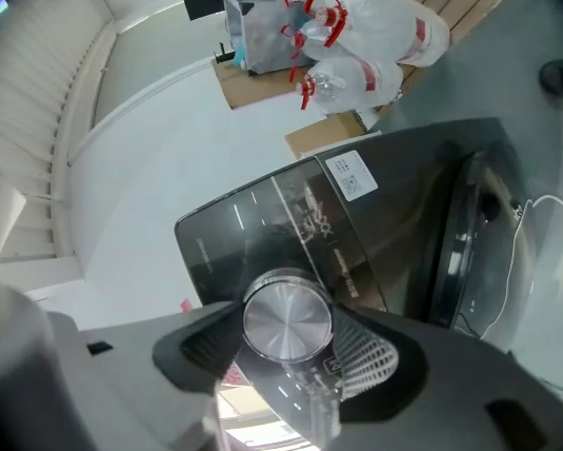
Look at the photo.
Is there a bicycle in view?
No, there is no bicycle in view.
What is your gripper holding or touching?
Its fingers are around a round, silver metallic knob on a dark appliance.
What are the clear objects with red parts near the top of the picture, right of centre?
Clear plastic bottles
Can you see whether the dial @ <287, 319> or the spot at pixel <248, 104> is farther from the camera?
The spot at pixel <248, 104>.
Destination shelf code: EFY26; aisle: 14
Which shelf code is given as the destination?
The destination shelf code is EFY26.
